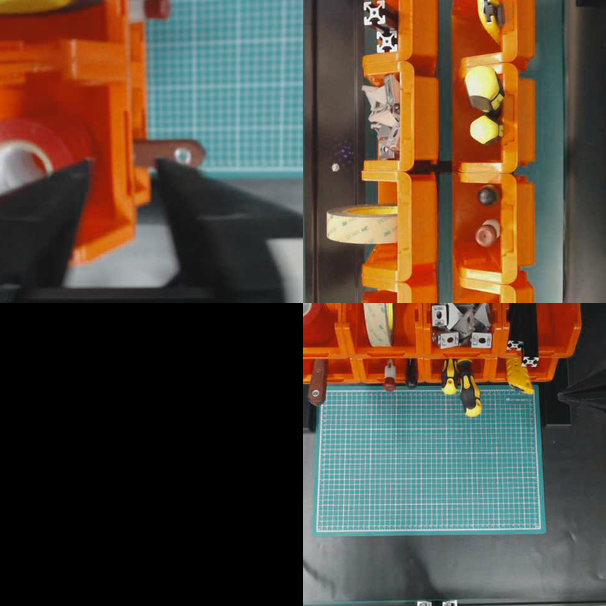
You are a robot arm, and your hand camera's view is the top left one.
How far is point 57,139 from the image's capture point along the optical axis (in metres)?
0.198

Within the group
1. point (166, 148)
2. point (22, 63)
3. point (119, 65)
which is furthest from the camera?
point (166, 148)

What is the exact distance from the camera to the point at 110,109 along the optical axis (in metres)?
0.257

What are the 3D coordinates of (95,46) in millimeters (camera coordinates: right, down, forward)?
(-29, -54, 205)

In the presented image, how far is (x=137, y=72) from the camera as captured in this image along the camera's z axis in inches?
12.44

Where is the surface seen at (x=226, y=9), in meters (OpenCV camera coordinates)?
(0.085, -0.162, 0.460)

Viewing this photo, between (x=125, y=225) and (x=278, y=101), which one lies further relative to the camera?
(x=278, y=101)

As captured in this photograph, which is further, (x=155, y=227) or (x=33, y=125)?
(x=155, y=227)

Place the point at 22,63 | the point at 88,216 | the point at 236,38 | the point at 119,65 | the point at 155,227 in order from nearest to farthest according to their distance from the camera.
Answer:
the point at 22,63
the point at 119,65
the point at 88,216
the point at 236,38
the point at 155,227

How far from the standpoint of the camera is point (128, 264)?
53.7cm

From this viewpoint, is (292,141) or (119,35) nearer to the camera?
(119,35)

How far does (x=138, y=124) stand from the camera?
332 mm

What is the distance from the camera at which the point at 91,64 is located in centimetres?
20.3

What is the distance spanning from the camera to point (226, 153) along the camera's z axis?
0.481 meters

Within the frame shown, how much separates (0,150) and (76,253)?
0.215 ft

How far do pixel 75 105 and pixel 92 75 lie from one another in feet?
0.205

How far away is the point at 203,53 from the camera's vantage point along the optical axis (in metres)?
0.468

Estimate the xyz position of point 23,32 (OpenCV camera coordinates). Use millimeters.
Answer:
(-88, -82, 272)

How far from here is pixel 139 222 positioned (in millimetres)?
511

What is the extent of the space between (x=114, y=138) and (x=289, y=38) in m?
0.309

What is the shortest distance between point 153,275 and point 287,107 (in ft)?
0.896

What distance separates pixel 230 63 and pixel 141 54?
17.5cm
